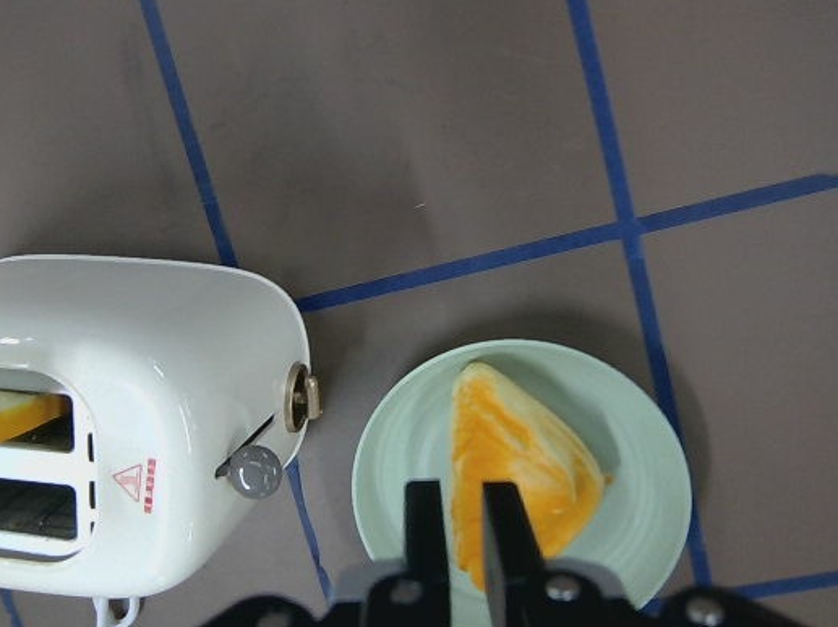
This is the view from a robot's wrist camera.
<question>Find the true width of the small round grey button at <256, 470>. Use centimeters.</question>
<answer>roughly 2.4cm</answer>
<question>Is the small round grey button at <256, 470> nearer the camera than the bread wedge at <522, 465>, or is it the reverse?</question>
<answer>The small round grey button is nearer the lens.</answer>
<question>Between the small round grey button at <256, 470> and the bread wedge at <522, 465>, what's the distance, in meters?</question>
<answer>approx 0.158m</answer>
